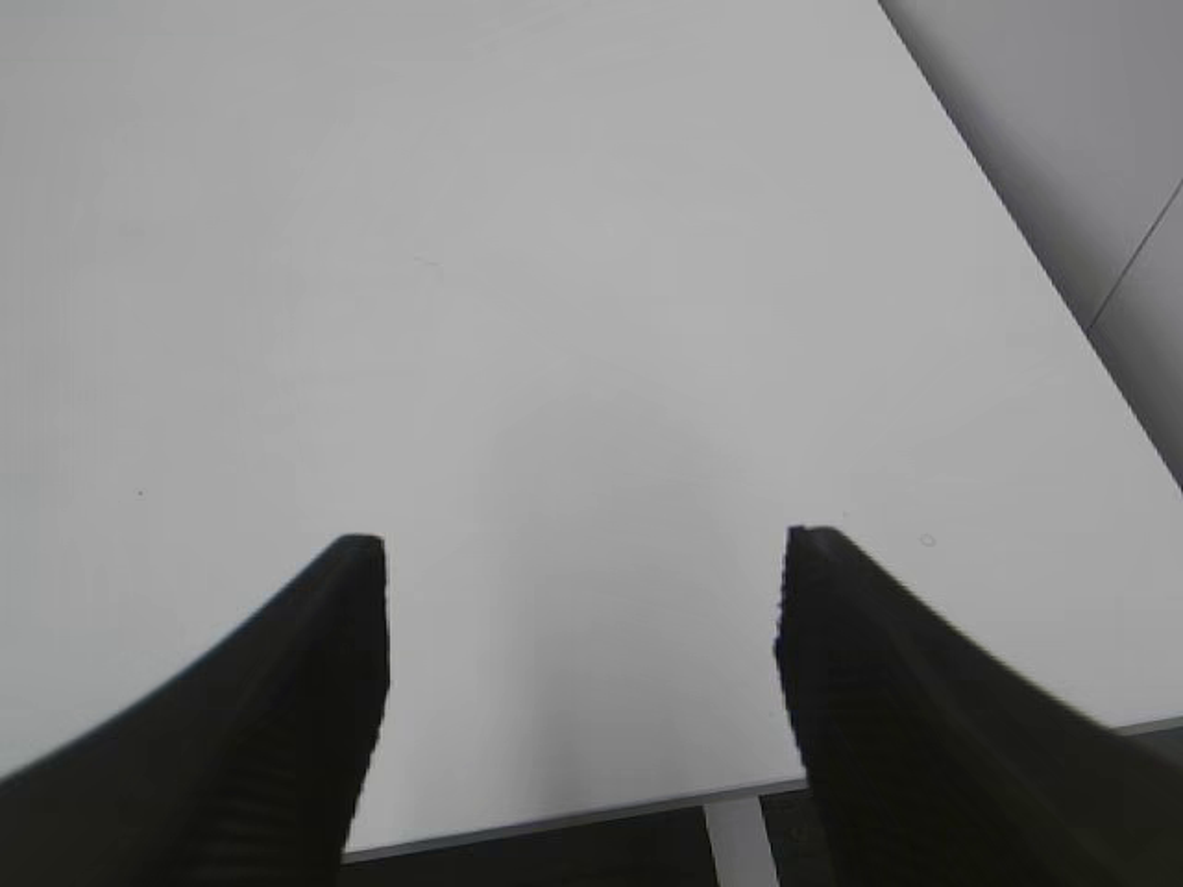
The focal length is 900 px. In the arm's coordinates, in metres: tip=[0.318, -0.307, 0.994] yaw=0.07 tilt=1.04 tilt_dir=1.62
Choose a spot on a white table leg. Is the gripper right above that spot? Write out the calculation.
White table leg: pixel (740, 845)
Spot straight below the gripper: (553, 875)
Offset right in the image ≈ 0.066 m
Offset up in the image ≈ 0.010 m
Image right, in the arm's axes = (cos(yaw), sin(yaw)) = (cos(0.07), sin(0.07)) = (0.998, 0.070)
Image up, in the arm's axes = (-sin(yaw), cos(yaw)) = (-0.070, 0.998)
Move = offset right · image right + offset up · image up = 0.066 · (0.998, 0.070) + 0.010 · (-0.070, 0.998) = (0.065, 0.015) m
Goal = tip + move = (0.318, -0.307) + (0.065, 0.015) = (0.383, -0.292) m
Distance to move = √(0.065² + 0.015²) = 0.067 m
Lined up (within 0.02 m)? 0.067 ≥ 0.02, so no
